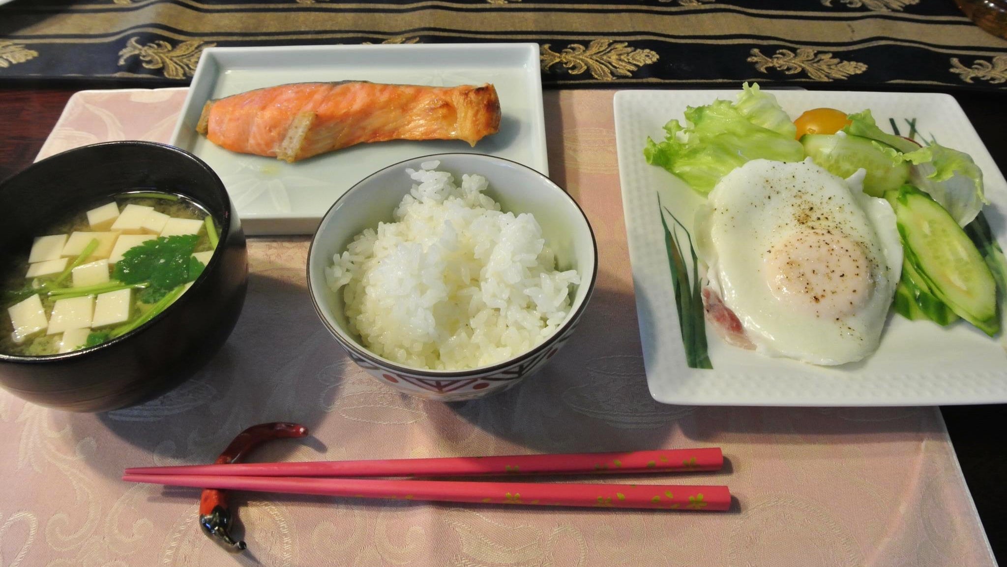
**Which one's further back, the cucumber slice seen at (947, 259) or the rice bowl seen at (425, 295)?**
The cucumber slice.

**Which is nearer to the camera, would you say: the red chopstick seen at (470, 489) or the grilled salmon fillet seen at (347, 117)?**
The red chopstick.

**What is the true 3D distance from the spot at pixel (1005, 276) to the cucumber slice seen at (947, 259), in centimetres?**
Roughly 2.7 cm.

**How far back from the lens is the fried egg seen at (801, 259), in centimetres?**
Roughly 29.9 cm.

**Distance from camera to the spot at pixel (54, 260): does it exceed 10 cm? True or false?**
True.

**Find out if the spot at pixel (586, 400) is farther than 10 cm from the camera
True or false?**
True.

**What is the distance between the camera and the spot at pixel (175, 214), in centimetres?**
Roughly 27.8 cm.

